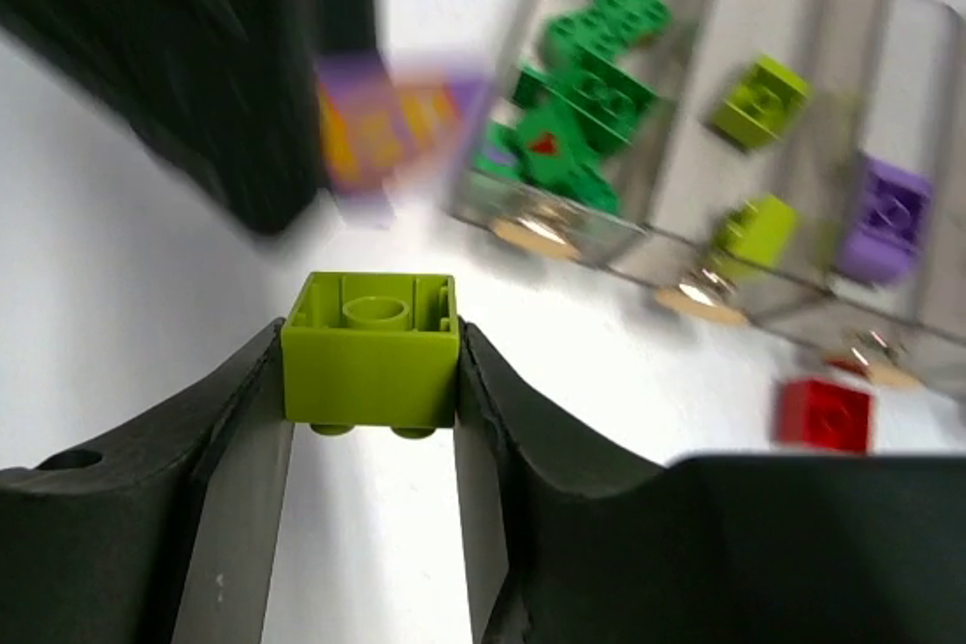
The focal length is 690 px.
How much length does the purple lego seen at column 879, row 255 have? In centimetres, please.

close to 5.8 cm

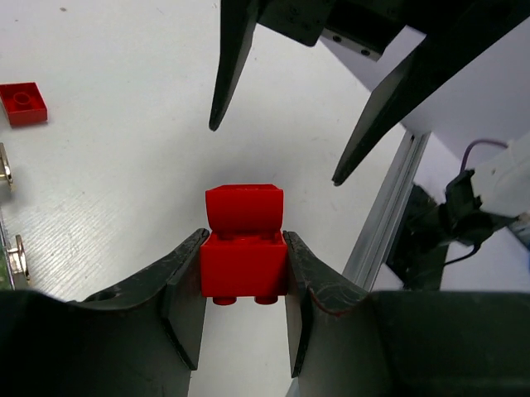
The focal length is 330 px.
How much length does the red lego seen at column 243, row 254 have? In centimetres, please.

close to 4.4 cm

